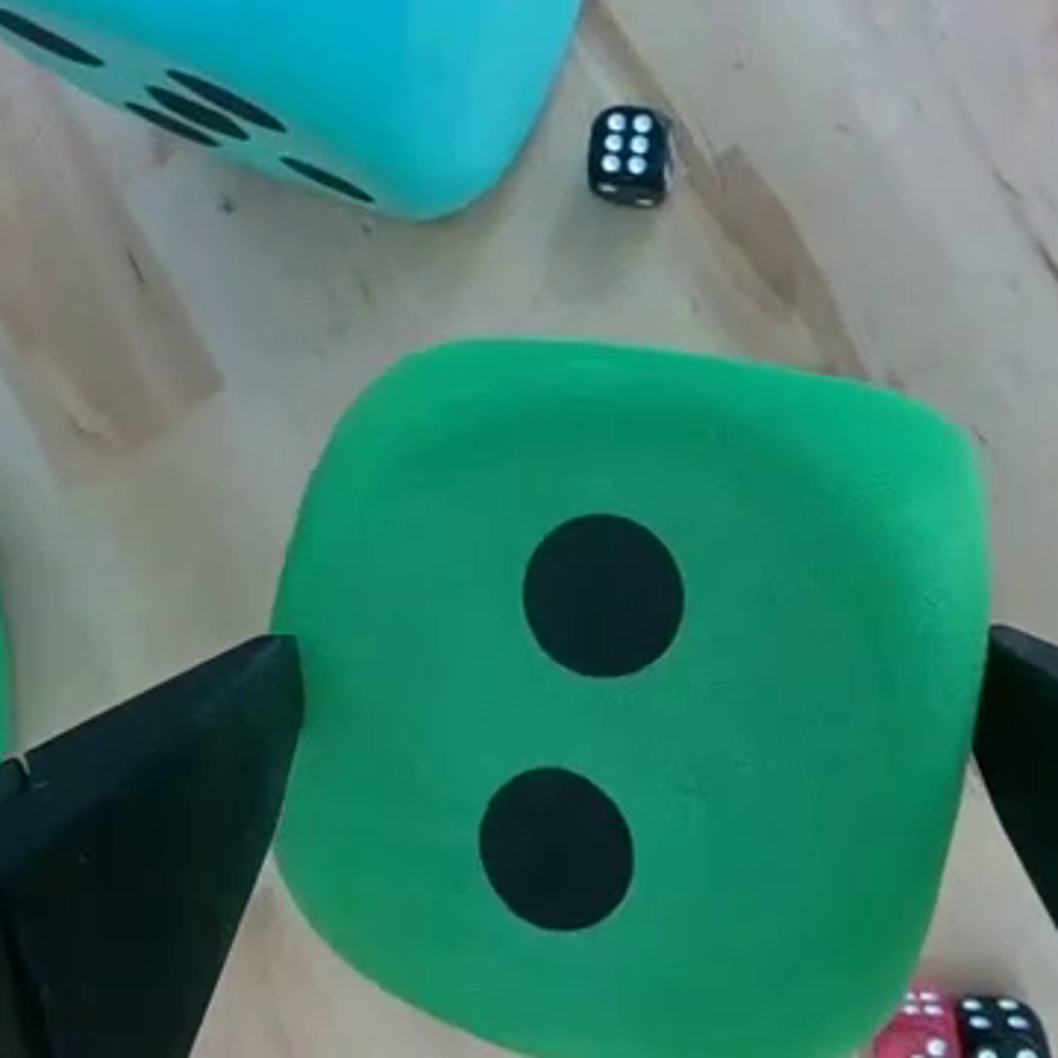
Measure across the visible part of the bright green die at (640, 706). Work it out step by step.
Real size ≈ 7.2 cm
Edges: (304, 678), (972, 734)
Size in pixels = sqrt((972 - 304)^2 + (734 - 678)^2) = 670 px
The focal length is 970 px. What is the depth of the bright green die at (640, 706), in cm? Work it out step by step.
Distance from the camera = focal length * real size / size in pixels = 970 * 7.2 / 670 = 10.4 cm
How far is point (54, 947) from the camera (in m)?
0.064
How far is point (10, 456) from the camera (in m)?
0.204
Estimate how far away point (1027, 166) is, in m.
0.166
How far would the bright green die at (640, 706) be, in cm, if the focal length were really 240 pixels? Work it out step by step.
Distance from the camera = focal length * real size / size in pixels = 240 * 7.2 / 670 = 2.6 cm
